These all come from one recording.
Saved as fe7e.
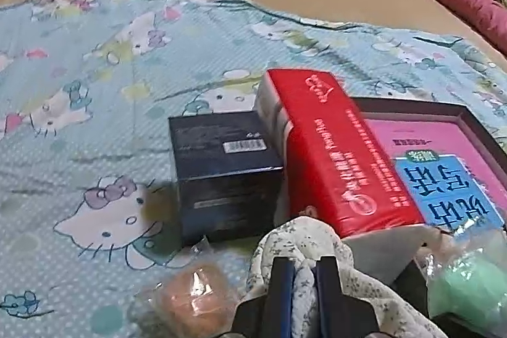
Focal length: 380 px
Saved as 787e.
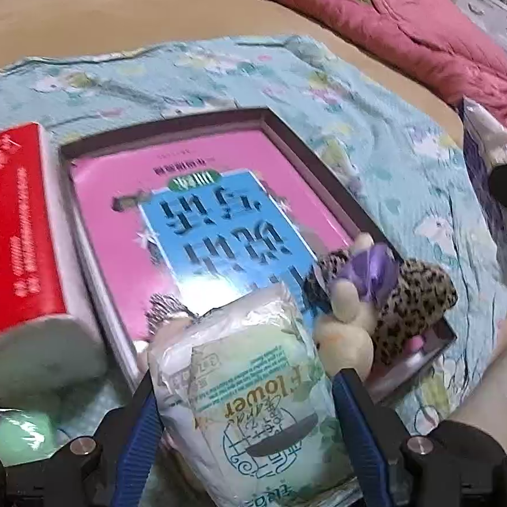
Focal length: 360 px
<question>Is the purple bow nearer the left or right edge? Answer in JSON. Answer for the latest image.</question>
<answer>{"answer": "right"}</answer>
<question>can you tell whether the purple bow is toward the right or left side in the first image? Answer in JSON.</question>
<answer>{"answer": "left"}</answer>
